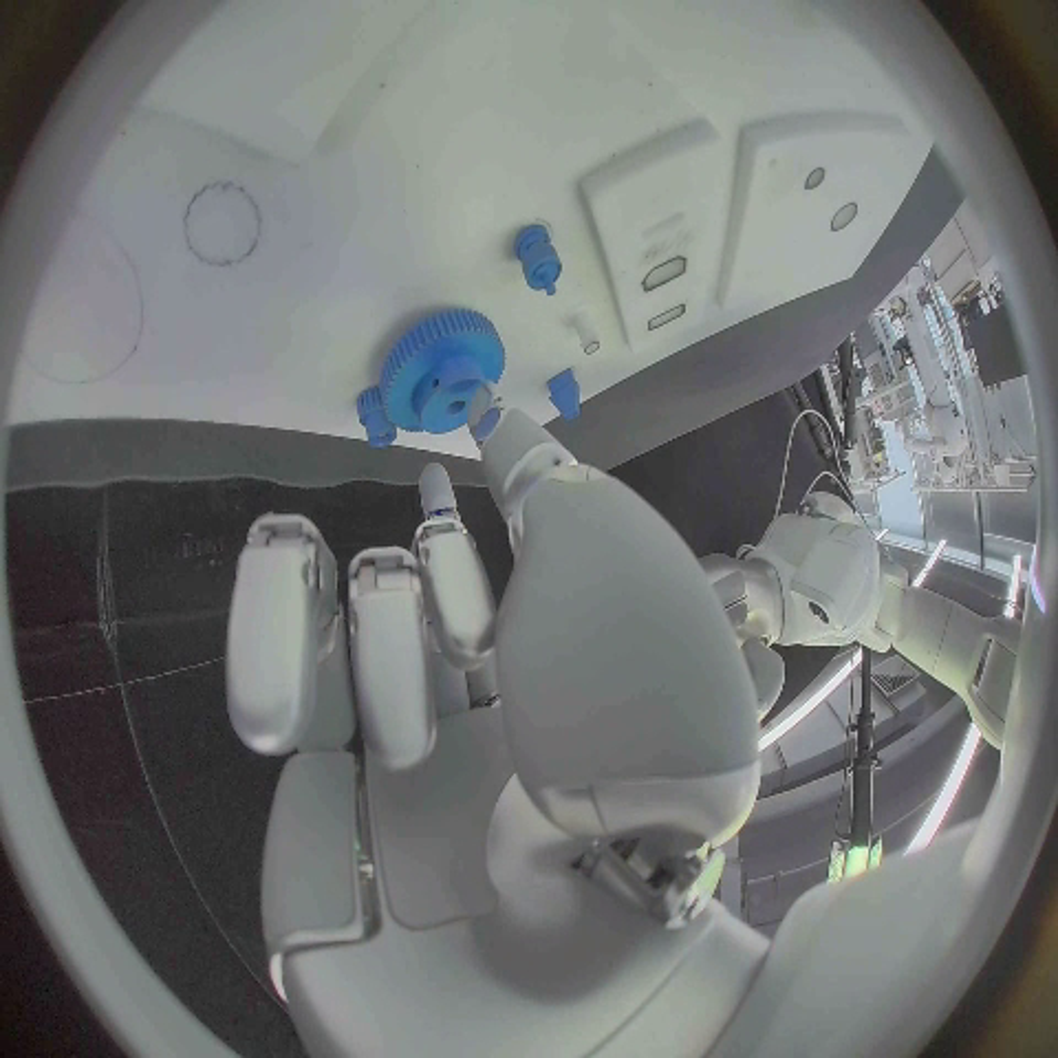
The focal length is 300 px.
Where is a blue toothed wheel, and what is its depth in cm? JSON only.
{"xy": [430, 375], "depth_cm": 11.7}
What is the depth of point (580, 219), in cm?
8.6
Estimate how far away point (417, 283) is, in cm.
9.2
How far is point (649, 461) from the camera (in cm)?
63.2
